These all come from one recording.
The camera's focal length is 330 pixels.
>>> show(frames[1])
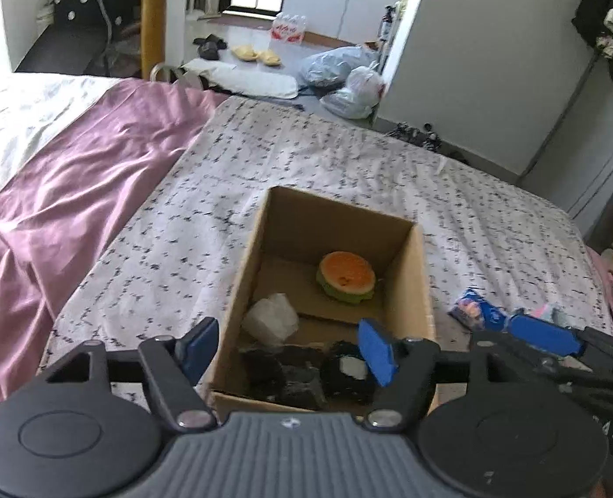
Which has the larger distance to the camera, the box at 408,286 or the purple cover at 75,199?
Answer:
Farther: the purple cover
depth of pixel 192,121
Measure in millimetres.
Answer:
Close to 516 mm.
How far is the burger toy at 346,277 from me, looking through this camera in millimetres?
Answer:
326 mm.
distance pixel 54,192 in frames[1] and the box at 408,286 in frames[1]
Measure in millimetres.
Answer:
Estimated: 472 mm.
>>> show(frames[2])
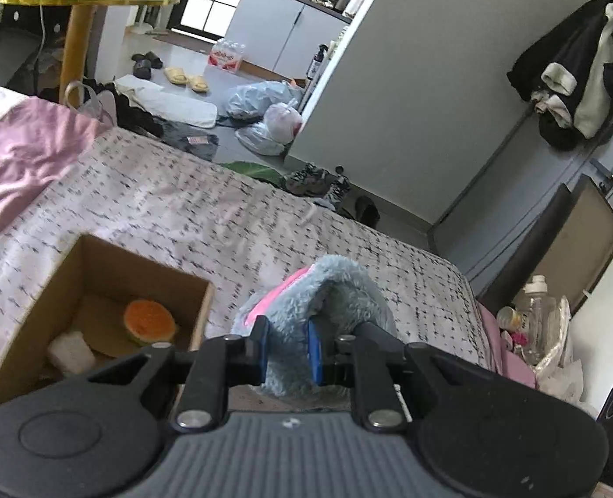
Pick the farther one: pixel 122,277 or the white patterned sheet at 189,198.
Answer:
Farther: the white patterned sheet at 189,198
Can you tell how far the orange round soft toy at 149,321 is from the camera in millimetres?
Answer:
306 mm from the camera.
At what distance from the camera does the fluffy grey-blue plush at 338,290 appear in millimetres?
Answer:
The camera is 158 mm from the fluffy grey-blue plush at 338,290.
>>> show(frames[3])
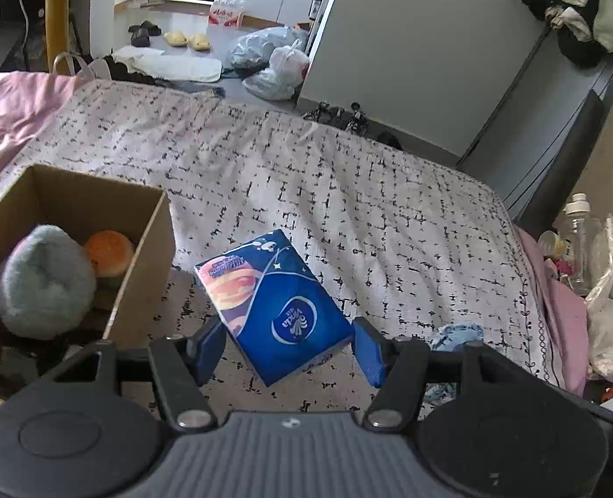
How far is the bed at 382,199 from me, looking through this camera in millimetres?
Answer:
Its depth is about 485 mm.
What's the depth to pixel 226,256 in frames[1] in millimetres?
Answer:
Close to 357 mm.
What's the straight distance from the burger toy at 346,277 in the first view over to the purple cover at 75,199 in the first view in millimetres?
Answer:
368 mm or so.
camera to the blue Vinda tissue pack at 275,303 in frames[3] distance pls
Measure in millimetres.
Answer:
I'd estimate 146 mm.
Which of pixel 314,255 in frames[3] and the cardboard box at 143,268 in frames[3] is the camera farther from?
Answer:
Pixel 314,255 in frames[3] is farther.
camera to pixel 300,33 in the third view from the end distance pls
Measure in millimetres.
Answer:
That's 2071 mm.
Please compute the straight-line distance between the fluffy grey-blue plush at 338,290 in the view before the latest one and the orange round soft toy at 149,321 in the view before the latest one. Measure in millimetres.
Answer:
I get 238 mm.
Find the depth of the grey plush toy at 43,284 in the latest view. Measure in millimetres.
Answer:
Somewhere near 176 mm.
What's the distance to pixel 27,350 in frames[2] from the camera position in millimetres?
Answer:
Close to 192 mm.
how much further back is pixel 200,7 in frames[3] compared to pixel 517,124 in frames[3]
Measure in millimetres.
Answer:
Approximately 1016 mm.
